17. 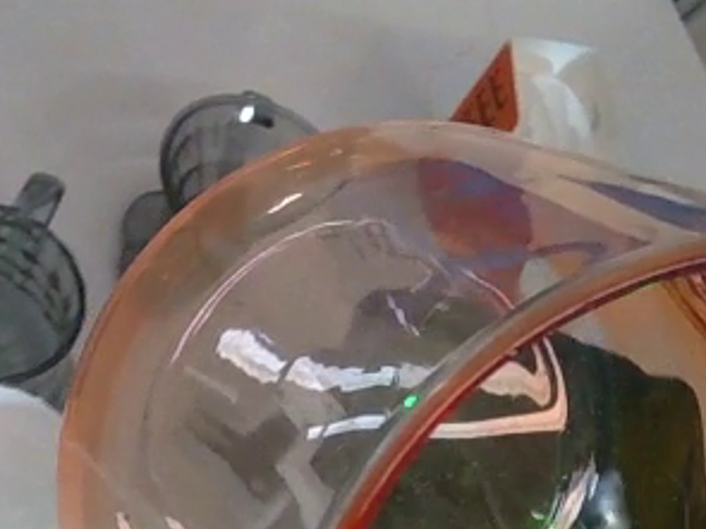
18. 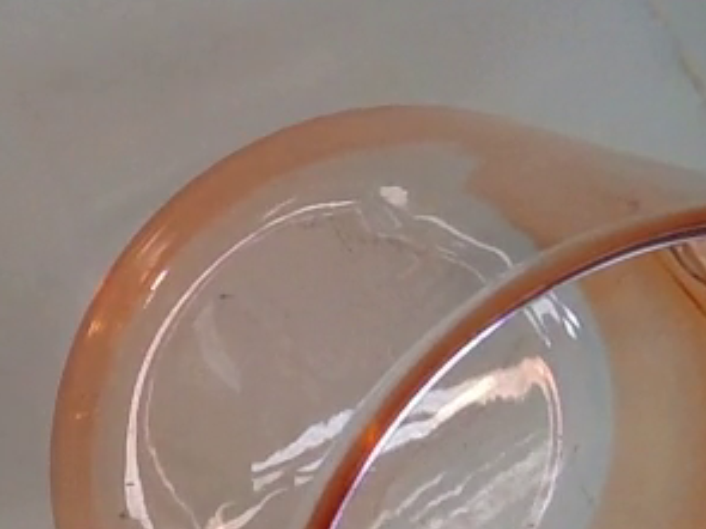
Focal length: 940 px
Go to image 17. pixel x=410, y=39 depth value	0.70 metres
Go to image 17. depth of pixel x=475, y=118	0.56 metres
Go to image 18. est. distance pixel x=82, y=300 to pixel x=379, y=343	0.06 metres
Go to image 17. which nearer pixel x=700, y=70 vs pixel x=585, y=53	Pixel x=585, y=53
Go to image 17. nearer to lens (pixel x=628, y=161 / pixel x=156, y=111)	Pixel x=156, y=111
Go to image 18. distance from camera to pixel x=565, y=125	0.22 metres
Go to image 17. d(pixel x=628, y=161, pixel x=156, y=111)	0.39 metres
